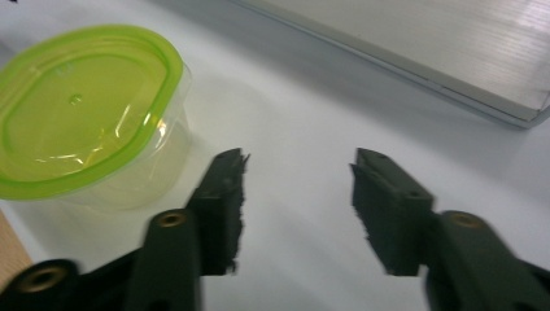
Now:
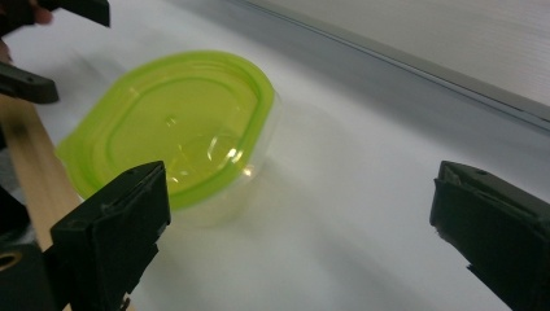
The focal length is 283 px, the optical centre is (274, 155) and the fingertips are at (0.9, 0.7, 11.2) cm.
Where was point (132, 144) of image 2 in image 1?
[33, 126]
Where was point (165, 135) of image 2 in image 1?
[69, 115]
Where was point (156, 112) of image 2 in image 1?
[60, 91]
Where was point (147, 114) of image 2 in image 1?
[49, 94]
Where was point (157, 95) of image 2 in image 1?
[62, 73]
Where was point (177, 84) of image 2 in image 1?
[84, 61]
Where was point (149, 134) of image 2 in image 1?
[52, 115]
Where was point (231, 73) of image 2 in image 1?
[143, 48]
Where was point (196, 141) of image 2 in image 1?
[103, 120]
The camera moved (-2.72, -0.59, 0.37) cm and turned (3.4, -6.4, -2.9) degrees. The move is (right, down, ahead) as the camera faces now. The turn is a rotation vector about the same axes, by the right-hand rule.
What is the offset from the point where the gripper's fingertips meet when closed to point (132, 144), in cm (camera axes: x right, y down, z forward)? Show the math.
Same point in image 1: (33, 126)
Lens distortion: small
Corrected for the turn = (33, 126) rotated by (-3.4, 6.4, 2.9) degrees = (85, 134)
Shift in x = 85 − 132 = -47 px
Pixels from centre = 85 − 274 = -189 px
Depth = (focal length × move right − pixels from centre × move ahead) ÷ shift = (283 × (-2.72) − (-189) × 0.37) ÷ (-47) = (-769.76 − (-69.93)) ÷ (-47) = -699.83 ÷ (-47) = 14.9 cm
Right of the camera = (x − centre x) × depth ÷ focal length = (132 − 274) × 14.9 ÷ 283 = -7.5 cm
Down from the camera = (y − centre y) × depth ÷ focal length = (144 − 155) × 14.9 ÷ 283 = -0.6 cm
Offset = (right, down, depth) − fingertips = (-7.5, -0.6, 14.9) − (0.9, 0.7, 11.2) = (-8.4, -1.3, 3.7) cm
Between the fingers? no
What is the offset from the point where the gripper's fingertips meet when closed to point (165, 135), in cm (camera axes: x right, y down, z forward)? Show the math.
Same point in image 1: (69, 115)
Lens distortion: small
Corrected for the turn = (69, 115) rotated by (-3.4, 6.4, 2.9) degrees = (117, 125)
Shift in x = 117 − 165 = -48 px
Pixels from centre = 117 − 274 = -157 px
Depth = (focal length × move right − pixels from centre × move ahead) ÷ shift = (283 × (-2.72) − (-157) × 0.37) ÷ (-48) = (-769.76 − (-58.09)) ÷ (-48) = -711.67 ÷ (-48) = 14.8 cm
Right of the camera = (x − centre x) × depth ÷ focal length = (165 − 274) × 14.8 ÷ 283 = -5.7 cm
Down from the camera = (y − centre y) × depth ÷ focal length = (135 − 155) × 14.8 ÷ 283 = -1.0 cm
Offset = (right, down, depth) − fingertips = (-5.7, -1.0, 14.8) − (0.9, 0.7, 11.2) = (-6.6, -1.7, 3.6) cm
Between the fingers? no
